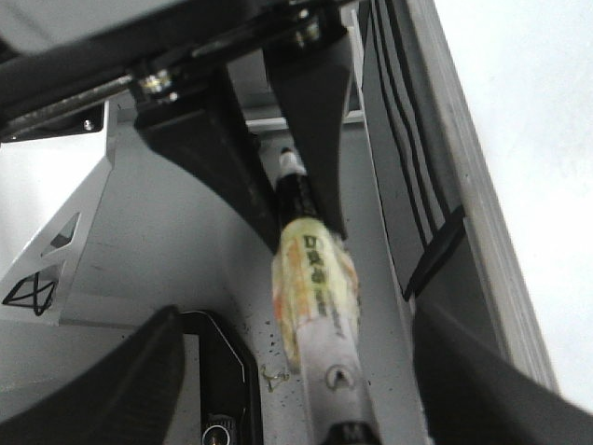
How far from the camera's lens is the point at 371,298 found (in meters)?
1.069

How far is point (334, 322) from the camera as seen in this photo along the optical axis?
0.361 feet

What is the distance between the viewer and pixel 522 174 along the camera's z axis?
255 millimetres

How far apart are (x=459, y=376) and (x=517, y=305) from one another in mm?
190

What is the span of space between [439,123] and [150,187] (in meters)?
1.043

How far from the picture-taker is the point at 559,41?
0.821ft

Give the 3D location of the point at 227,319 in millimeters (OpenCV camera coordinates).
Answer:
(-159, 222, 1055)

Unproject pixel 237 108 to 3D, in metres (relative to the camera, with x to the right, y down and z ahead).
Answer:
(-0.020, -0.039, 0.155)

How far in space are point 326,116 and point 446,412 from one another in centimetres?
7.8

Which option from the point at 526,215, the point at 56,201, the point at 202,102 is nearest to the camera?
the point at 202,102

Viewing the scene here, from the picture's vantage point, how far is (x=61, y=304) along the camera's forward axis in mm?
534

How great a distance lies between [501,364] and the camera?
3.04 inches

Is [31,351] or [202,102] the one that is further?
[31,351]

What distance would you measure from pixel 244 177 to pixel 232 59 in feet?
0.112

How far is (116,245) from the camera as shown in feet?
3.770

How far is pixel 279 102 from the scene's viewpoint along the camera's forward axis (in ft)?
0.389

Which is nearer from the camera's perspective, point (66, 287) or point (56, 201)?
point (56, 201)

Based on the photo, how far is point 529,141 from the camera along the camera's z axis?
25.6 centimetres

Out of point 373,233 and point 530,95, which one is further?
point 373,233

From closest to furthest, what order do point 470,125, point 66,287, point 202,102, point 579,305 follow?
point 202,102 < point 579,305 < point 470,125 < point 66,287

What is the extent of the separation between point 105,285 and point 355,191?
0.657 meters

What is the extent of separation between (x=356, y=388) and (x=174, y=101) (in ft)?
0.269

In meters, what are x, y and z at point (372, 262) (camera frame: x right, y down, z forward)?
(0.184, 0.097, 1.107)
